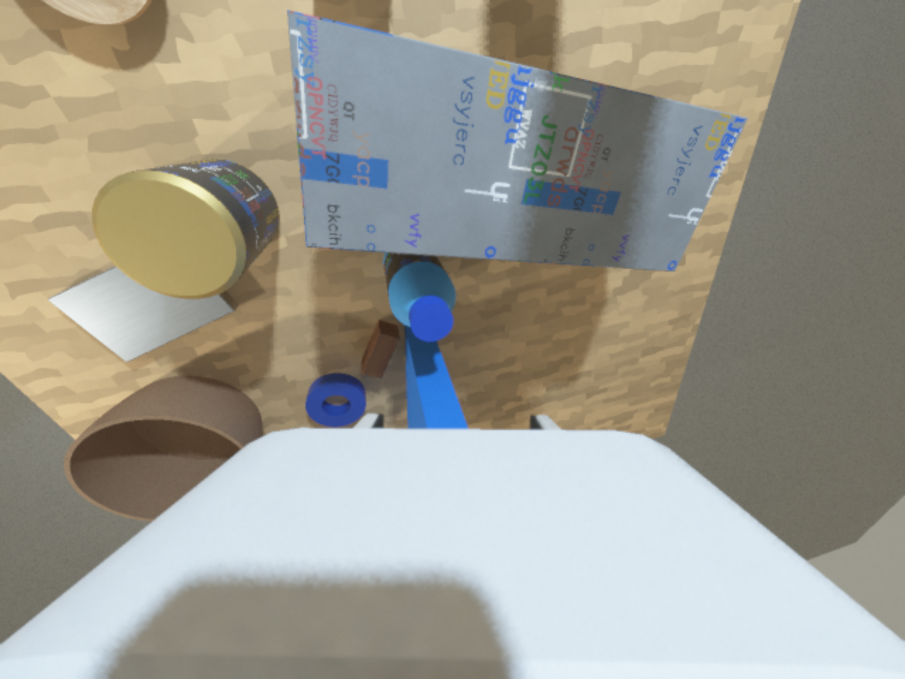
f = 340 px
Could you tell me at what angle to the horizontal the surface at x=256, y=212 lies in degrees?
90
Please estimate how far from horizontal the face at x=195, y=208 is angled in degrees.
0
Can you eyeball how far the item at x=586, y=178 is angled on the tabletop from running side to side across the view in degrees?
8
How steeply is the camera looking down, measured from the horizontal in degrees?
56
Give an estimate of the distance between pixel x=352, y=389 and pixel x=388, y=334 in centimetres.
8.7
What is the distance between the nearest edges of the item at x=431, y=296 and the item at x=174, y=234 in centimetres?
9.4
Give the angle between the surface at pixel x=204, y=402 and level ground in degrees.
83
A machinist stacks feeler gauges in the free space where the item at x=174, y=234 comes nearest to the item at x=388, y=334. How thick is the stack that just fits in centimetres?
12.4
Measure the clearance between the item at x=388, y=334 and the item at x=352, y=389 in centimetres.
2.6
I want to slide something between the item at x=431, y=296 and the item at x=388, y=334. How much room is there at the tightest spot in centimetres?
4.5
